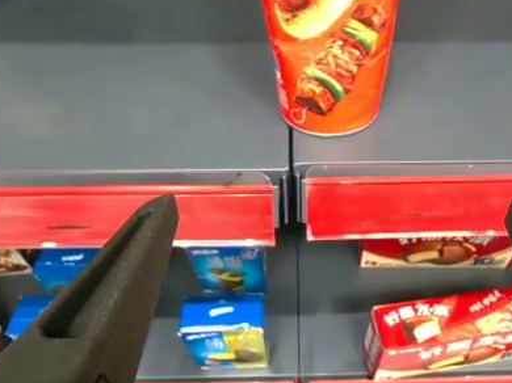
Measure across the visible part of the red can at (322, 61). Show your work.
Actual size ≈ 6.9 cm
Opposite edges: (276, 61), (389, 61)
Apparent size = 389 - 276 = 113 px
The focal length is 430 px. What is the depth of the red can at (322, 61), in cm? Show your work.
Depth = focal length · actual size / apparent size = 430 · 6.9 / 113 = 26.3 cm
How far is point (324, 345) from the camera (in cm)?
58.1
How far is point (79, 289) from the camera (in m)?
0.085
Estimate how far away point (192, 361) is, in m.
0.547
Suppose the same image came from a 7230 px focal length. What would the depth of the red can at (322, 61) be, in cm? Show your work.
Depth = focal length · actual size / apparent size = 7230 · 6.9 / 113 = 441.5 cm
